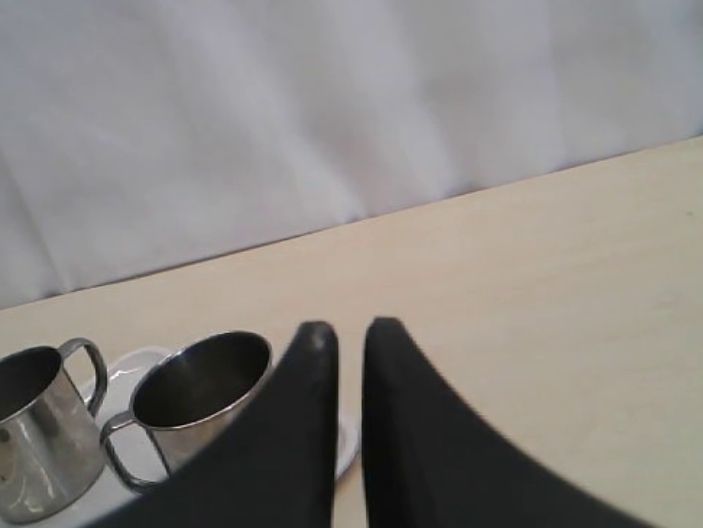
- lens-to-spot at pixel (x=2, y=203) distance (centimetres): 72.0
- the spot at pixel (x=508, y=188) distance from the spot at pixel (x=88, y=67) (centimetres): 41.2
- estimated depth of the spot at pixel (x=511, y=355) (centimetres): 47.5
